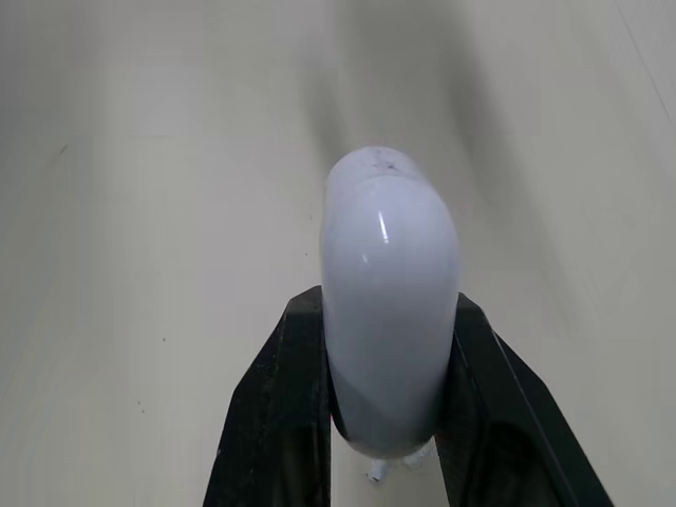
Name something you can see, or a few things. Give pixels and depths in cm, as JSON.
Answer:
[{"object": "case", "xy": [389, 306], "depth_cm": 6.0}]

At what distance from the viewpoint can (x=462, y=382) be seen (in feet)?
0.21

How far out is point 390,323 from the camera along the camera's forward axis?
6.0 centimetres

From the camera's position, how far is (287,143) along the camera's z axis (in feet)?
0.70

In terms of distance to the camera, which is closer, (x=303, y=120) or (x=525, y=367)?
(x=525, y=367)

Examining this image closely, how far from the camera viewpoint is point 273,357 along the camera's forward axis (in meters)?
0.07

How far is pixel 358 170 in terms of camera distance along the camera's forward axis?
71 mm

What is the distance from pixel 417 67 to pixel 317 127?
68 mm

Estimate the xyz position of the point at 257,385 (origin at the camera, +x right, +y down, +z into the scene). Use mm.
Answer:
(-13, 20, 61)

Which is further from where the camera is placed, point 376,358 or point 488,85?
point 488,85

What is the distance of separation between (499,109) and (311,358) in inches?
8.14

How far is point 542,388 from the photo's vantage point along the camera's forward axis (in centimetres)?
6.2

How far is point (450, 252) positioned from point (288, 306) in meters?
0.03

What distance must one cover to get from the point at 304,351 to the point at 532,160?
0.20 m

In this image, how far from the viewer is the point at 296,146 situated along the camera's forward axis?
21.4 centimetres

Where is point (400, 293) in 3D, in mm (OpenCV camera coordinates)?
(8, 6, 59)

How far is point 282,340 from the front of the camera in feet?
0.22
